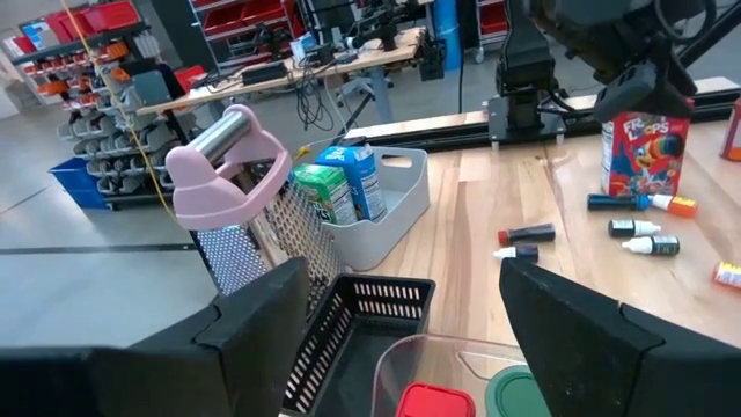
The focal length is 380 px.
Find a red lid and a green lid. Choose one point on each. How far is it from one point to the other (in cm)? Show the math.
Red lid: at (428, 400), depth ≈ 24.2 cm
Green lid: at (515, 400), depth ≈ 20.6 cm
Gap in the image plane ≈ 4.6 cm
Depth gap = 24.2 - 20.6 = 3.6 cm
Total distance = √(gap in the image plane² + depth gap²) = √(4.6² + 3.6²) = 5.8 cm
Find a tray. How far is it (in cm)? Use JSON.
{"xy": [374, 311], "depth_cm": 41.7}
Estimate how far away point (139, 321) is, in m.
1.865
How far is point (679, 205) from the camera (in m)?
0.431
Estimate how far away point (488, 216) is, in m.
0.526
